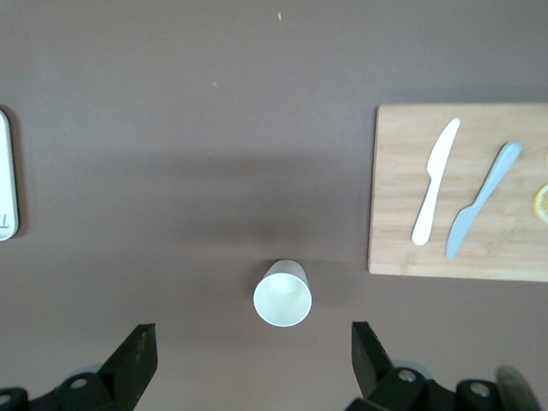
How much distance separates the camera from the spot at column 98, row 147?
20.0 inches

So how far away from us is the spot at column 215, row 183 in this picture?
19.6 inches

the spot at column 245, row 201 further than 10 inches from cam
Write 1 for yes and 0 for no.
1

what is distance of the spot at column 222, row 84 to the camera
18.4 inches

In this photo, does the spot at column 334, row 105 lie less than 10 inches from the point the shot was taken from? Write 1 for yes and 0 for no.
0

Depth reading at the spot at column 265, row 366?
21.5 inches

